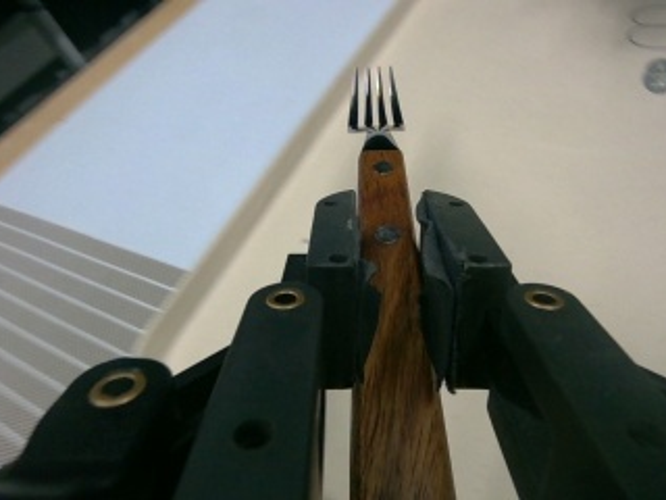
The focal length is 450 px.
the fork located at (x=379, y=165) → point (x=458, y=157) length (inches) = 3.8
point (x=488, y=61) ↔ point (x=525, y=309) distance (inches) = 10.1
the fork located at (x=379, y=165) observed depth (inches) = 6.0
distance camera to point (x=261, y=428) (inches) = 2.1
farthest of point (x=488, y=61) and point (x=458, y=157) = point (x=488, y=61)
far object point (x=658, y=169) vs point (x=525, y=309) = point (x=658, y=169)
